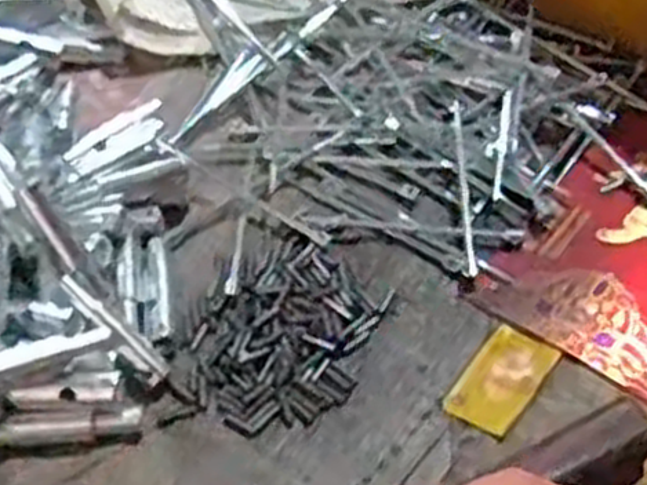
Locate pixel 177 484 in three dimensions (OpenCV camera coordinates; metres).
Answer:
(-0.048, 0.079, 0.347)

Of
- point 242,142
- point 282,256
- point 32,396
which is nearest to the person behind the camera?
point 32,396

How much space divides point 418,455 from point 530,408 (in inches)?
1.69

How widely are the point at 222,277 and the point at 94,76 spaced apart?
139 millimetres

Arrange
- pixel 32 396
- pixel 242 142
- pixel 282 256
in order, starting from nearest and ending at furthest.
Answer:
pixel 32 396, pixel 282 256, pixel 242 142

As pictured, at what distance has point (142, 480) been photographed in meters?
0.348

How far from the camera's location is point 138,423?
14.20 inches

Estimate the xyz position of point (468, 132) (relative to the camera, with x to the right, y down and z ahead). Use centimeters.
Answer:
(6.2, -4.7, 44.6)

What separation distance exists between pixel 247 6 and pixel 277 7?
0.016 meters

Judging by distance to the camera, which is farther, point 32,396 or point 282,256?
point 282,256

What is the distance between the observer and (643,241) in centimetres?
41.0

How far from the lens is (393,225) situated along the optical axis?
0.421m

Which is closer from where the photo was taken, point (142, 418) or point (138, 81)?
point (142, 418)

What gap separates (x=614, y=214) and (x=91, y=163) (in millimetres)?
213

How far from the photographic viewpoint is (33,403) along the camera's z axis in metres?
0.355

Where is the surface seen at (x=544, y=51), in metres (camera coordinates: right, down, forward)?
(0.100, -0.086, 0.467)

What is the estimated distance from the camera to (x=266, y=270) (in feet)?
1.326

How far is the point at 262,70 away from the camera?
477mm

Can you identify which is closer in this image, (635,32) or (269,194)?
(269,194)

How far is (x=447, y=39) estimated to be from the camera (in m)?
0.458

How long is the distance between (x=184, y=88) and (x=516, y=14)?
0.159 meters

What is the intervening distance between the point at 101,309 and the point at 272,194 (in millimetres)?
90

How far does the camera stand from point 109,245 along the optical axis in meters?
0.394
